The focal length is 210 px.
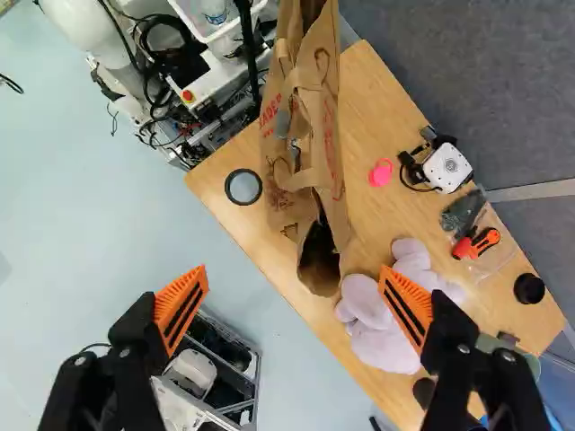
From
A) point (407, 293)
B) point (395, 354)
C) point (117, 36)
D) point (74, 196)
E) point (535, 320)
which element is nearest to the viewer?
point (407, 293)

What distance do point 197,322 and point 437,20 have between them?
1468mm

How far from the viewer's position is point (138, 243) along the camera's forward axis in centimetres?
115.1

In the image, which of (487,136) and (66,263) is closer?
(487,136)

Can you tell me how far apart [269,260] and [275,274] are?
0.037 meters

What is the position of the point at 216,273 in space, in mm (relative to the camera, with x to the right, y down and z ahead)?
(-439, 278, 1213)

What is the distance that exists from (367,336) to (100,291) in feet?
4.533

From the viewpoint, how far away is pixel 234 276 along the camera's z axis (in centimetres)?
122.9

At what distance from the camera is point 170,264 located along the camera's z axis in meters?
1.176

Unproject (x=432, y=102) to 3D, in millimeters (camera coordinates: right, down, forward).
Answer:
(370, -326, 569)

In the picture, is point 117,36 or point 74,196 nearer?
point 117,36

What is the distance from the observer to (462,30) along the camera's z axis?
0.412 meters

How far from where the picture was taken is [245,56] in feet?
2.386

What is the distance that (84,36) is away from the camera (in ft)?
1.392

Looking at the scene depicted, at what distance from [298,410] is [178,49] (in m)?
1.896

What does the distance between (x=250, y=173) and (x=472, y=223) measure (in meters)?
0.610

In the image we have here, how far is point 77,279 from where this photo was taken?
43.71 inches

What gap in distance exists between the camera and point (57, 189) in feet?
3.568

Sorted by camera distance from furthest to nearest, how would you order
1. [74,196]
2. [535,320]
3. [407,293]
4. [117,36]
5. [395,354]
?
[74,196], [535,320], [117,36], [395,354], [407,293]

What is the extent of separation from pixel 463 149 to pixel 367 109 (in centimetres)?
29.1

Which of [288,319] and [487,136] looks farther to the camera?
[288,319]

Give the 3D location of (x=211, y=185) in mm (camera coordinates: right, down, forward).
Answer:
(-206, -96, 531)

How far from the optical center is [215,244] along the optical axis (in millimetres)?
1211
